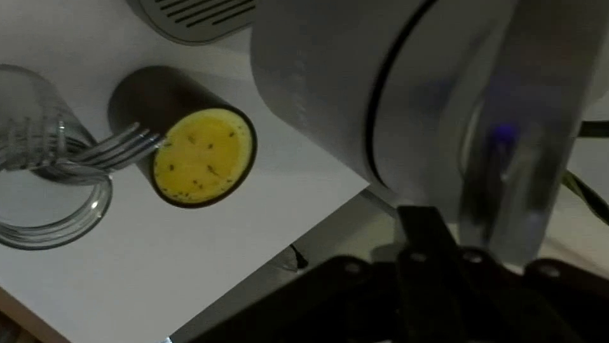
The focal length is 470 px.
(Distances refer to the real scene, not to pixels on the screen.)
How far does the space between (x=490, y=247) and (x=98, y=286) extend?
0.48m

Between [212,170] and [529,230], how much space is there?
0.29 metres

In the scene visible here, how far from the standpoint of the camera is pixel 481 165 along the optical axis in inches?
5.74

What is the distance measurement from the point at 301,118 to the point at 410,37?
0.242 ft

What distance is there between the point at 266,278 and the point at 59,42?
3.024ft

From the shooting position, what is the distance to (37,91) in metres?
0.33

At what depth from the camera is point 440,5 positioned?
0.17m

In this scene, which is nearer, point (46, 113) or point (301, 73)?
point (301, 73)

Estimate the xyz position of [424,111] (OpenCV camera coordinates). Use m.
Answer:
(0.043, -0.021, 0.166)

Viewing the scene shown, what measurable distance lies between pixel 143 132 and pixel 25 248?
0.10m

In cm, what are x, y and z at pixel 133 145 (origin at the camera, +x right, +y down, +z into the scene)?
(-9.1, -1.4, 25.7)

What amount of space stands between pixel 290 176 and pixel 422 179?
453 millimetres

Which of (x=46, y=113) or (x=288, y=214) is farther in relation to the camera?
(x=288, y=214)

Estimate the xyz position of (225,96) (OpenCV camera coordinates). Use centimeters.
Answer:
(-8.2, -7.9, 50.0)

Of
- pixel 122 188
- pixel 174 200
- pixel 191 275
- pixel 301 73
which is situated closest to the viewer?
pixel 301 73

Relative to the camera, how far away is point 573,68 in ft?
0.43

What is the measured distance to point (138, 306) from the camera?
1.869ft

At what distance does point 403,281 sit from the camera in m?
0.11

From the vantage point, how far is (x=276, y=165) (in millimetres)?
598

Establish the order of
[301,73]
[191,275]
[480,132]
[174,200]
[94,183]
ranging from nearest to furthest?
1. [480,132]
2. [301,73]
3. [94,183]
4. [174,200]
5. [191,275]

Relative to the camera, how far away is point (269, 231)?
0.65 m

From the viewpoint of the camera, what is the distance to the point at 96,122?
1.405 ft

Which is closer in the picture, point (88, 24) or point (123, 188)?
point (88, 24)
